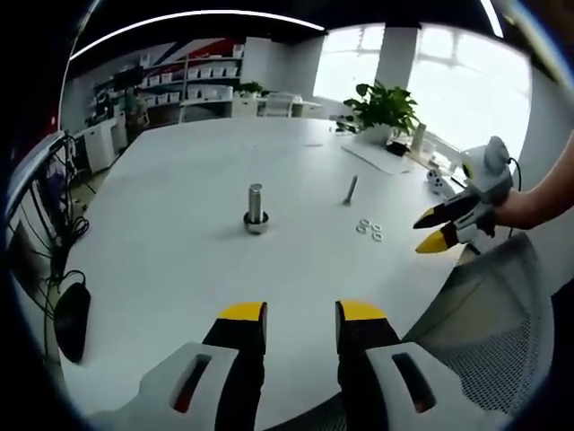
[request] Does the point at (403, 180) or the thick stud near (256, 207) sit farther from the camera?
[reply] the point at (403, 180)
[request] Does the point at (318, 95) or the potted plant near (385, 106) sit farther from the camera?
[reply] the point at (318, 95)
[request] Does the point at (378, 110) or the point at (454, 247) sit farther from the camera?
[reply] the point at (378, 110)
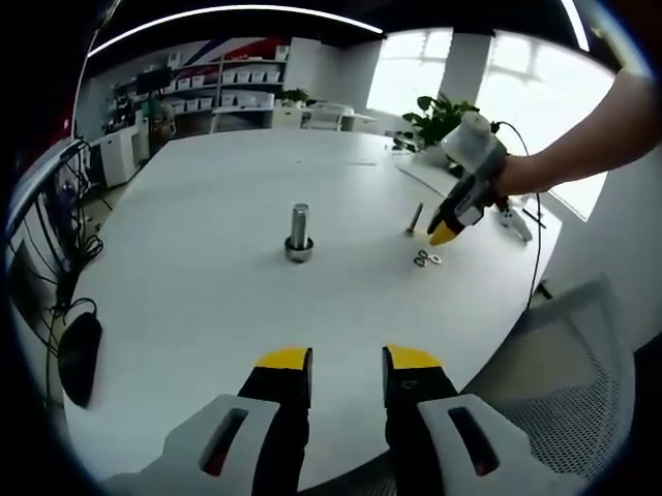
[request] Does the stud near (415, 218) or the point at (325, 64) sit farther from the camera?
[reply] the point at (325, 64)
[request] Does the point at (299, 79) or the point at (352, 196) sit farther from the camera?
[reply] the point at (299, 79)
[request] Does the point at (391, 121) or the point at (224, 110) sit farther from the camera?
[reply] the point at (391, 121)
